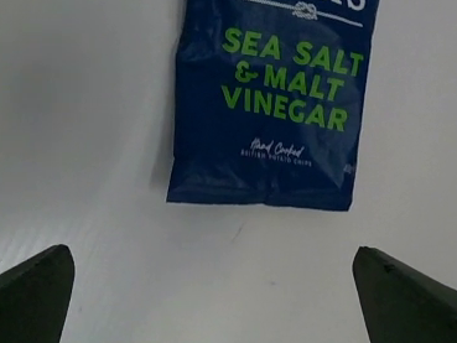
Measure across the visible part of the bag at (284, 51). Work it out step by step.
Real span ~ 11.2 cm
Edges: (181, 36), (368, 64)
Apparent span = sqrt((368 - 181)**2 + (64 - 36)**2) = 189 px
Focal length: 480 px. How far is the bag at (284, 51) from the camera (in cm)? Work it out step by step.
Depth = focal length * real span / apparent span = 480 * 11.2 / 189 = 28.4 cm
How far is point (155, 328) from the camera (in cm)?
28.4
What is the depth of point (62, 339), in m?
0.257
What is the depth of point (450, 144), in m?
0.405
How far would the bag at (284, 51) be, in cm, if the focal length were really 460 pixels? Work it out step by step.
Depth = focal length * real span / apparent span = 460 * 11.2 / 189 = 27.3 cm
